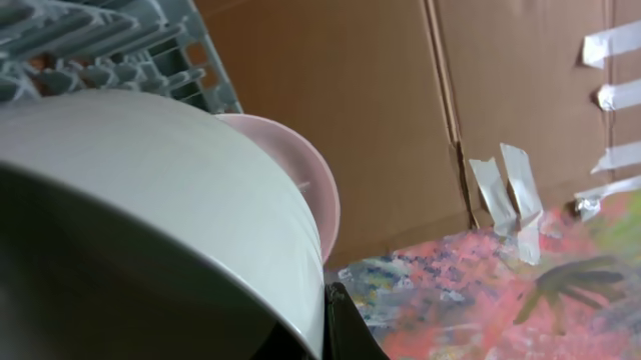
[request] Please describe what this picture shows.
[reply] A large pale, curved dish fills the lower left foreground, with a round pink dish and a grey rack behind it, beside brown cardboard with strips of tape and a colourful patterned surface, while the dark tips of a gripper are visible at the bottom.
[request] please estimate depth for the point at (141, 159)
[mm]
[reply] 63 millimeters
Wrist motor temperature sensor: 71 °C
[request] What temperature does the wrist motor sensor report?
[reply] 71 °C
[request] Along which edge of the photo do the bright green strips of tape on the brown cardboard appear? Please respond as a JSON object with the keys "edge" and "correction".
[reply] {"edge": "right", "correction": "The strips of tape are whitish or silvery, not bright green."}
